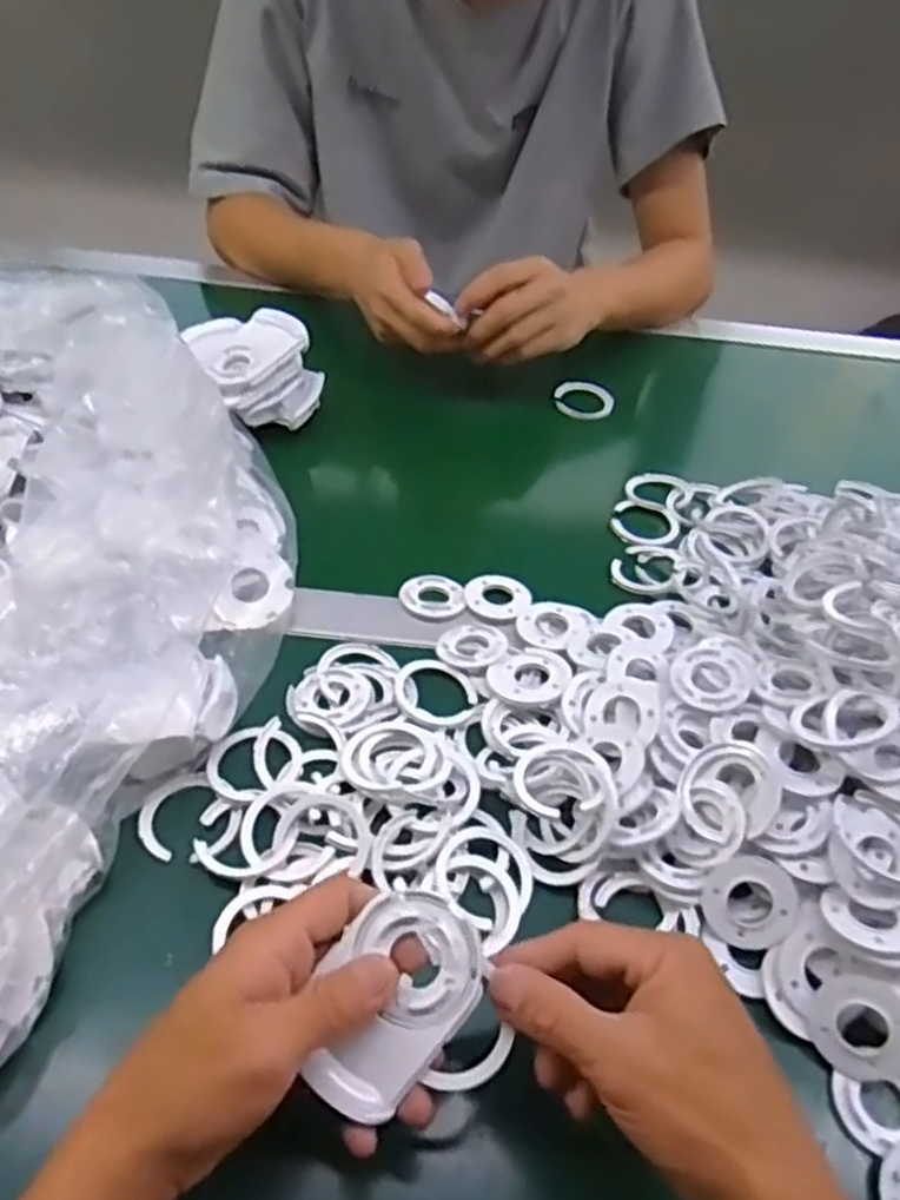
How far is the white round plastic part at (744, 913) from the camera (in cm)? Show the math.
Endpoints: (700, 902), (800, 902)
Actual size ≈ 4.9 cm
Size in pixels = 800 − 700 = 100 px
Focal length ≈ 870 px
Depth = focal length × actual size / size in pixels = 870 × 4.9 / 100 = 42.6 cm
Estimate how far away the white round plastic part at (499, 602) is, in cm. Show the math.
Endpoints: (464, 598), (532, 598)
Actual size ≈ 4.6 cm
Size in pixels = 532 − 464 = 68 px
Depth = focal length × actual size / size in pixels = 870 × 4.6 / 68 = 58.9 cm
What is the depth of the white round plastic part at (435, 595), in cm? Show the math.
Endpoints: (397, 597), (464, 598)
Actual size ≈ 4.5 cm
Size in pixels = √((464 − 397)² + (598 − 597)²) = 67 px
Depth = focal length × actual size / size in pixels = 870 × 4.5 / 67 = 58.4 cm
